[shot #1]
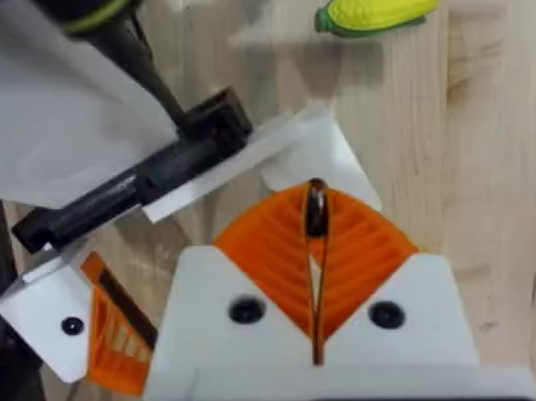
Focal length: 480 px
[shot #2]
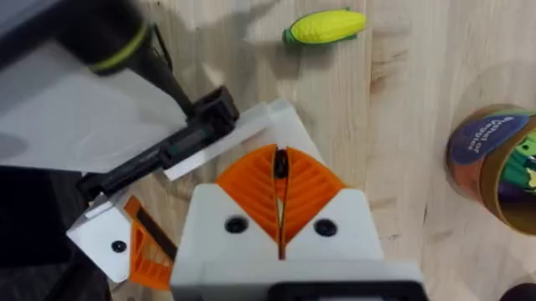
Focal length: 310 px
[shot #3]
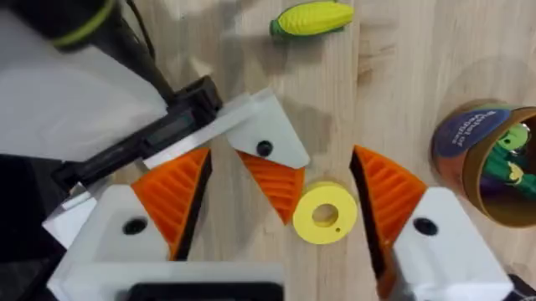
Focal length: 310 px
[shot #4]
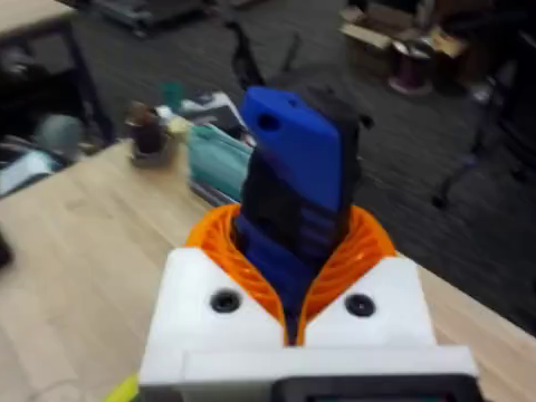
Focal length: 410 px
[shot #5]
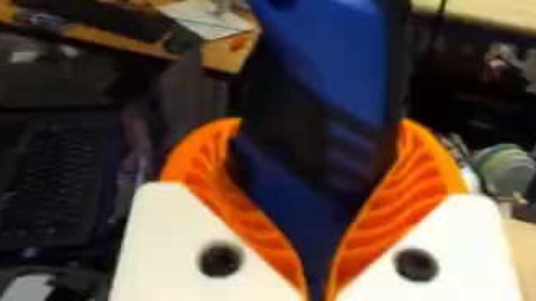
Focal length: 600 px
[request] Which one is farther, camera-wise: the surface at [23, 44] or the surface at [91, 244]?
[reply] The surface at [23, 44].
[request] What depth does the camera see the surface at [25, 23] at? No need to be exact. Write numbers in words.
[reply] One thousand five hundred sixty-five millimetres.
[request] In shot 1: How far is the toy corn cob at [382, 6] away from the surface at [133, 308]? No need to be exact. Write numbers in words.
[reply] Two hundred fifty-seven millimetres.
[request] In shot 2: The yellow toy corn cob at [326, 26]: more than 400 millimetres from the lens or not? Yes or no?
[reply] No.
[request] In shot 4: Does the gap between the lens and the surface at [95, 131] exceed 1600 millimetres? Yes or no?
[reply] Yes.
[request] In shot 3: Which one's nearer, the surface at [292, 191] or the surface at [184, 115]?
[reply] The surface at [184, 115].
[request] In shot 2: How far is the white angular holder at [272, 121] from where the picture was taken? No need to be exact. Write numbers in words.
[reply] One hundred eighty-nine millimetres.
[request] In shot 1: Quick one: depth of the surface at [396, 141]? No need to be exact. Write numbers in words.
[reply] Three hundred ninety-two millimetres.
